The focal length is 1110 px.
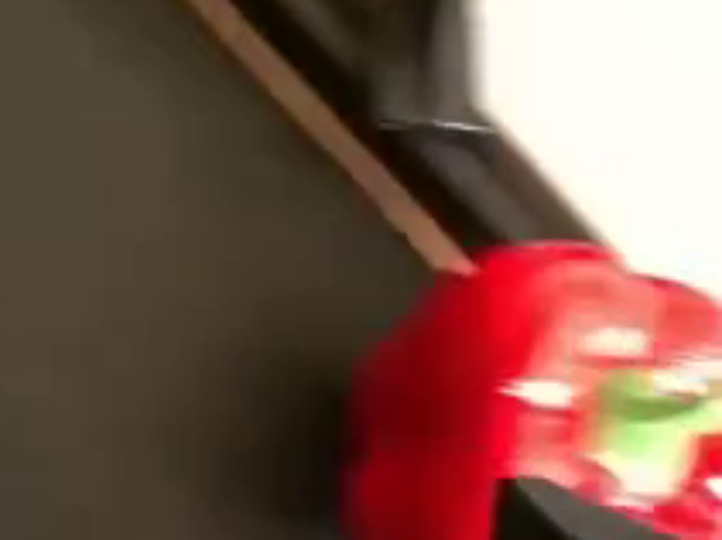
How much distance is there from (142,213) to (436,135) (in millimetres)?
71

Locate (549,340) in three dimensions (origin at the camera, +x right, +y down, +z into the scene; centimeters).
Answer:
(3.2, 1.3, 21.2)

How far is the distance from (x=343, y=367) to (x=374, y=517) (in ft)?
0.166

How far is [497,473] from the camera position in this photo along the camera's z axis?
0.675 ft

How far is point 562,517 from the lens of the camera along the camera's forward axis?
9.8 cm

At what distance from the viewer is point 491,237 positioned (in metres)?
0.284

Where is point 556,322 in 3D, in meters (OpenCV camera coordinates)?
(0.033, 0.010, 0.213)

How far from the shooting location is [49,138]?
24.7 cm

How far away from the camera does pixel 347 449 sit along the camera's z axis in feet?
0.897

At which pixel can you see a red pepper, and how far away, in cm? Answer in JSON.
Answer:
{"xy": [566, 411], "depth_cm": 21.1}

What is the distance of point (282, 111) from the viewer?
0.915 feet

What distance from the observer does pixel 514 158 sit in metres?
0.285

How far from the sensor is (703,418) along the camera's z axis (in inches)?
8.84

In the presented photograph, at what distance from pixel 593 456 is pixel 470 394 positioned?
0.078ft
